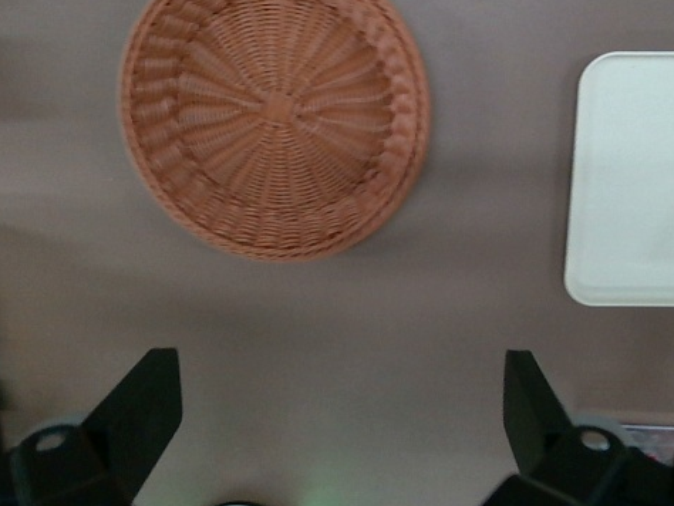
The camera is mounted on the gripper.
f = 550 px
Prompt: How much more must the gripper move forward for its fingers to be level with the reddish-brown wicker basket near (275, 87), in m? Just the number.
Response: 0.403

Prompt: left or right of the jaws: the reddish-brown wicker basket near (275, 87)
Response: left

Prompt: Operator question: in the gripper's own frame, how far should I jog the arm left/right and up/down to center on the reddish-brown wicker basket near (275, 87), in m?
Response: left by 0.097, then up by 0.080

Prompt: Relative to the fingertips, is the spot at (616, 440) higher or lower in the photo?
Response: lower

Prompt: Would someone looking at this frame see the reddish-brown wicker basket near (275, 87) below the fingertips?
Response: no

